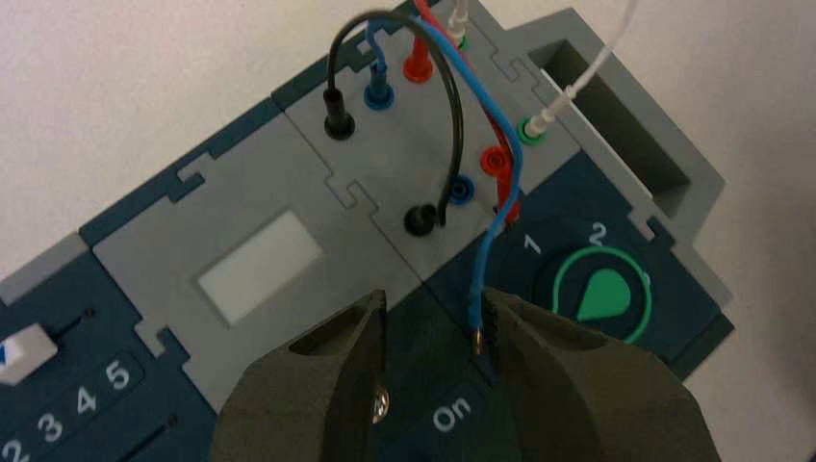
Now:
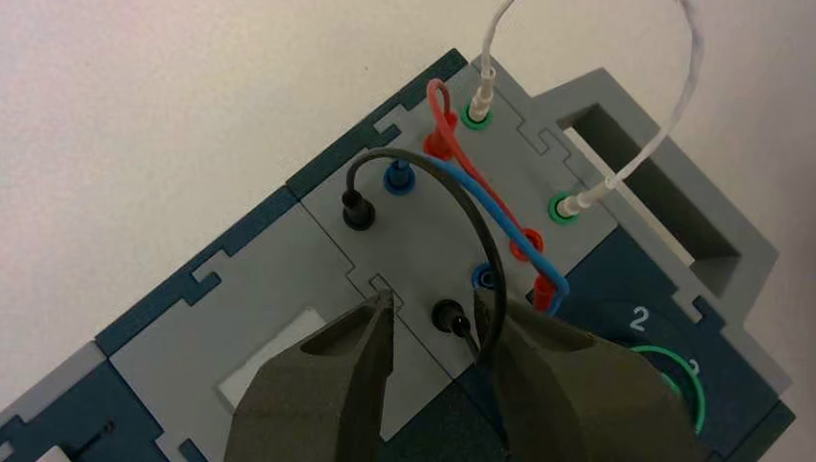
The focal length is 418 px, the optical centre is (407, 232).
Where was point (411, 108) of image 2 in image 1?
[392, 32]
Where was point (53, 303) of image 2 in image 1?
[33, 228]
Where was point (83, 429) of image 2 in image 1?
[63, 314]
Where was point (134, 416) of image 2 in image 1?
[114, 303]
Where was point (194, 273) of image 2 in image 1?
[179, 173]
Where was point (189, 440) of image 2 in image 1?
[167, 329]
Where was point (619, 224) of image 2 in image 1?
[581, 148]
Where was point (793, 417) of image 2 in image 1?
[732, 328]
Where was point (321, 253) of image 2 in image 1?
[302, 160]
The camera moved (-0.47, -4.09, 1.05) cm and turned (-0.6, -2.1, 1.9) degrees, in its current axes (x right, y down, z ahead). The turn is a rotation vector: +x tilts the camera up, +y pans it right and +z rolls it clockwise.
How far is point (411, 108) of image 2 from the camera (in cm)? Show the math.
Same point in image 1: (392, 32)
Lens distortion: small
Without the rotation = (392, 32) rotated by (0.6, 2.1, -1.9) degrees = (401, 27)
Disparity in y = 27 - 108 = -81 px
Pixels from centre = 27 - 232 = -205 px
Depth = (focal length × move down - pixels from centre × move ahead) / disparity = (418 × (-4.09) - (-205) × 1.05) / (-81) = (-1709.62 - (-215.25)) / (-81) = -1494.37 / (-81) = 18.4 cm
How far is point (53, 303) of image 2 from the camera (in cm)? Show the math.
Same point in image 1: (33, 228)
Lens distortion: small
Without the rotation = (33, 228) rotated by (0.6, 2.1, -1.9) degrees = (60, 236)
Disparity in y = 236 - 303 = -67 px
Pixels from centre = 236 - 232 = 4 px
Depth = (focal length × move down - pixels from centre × move ahead) / disparity = (418 × (-4.09) - 4 × 1.05) / (-67) = (-1709.62 - 4.2) / (-67) = -1713.82 / (-67) = 25.6 cm
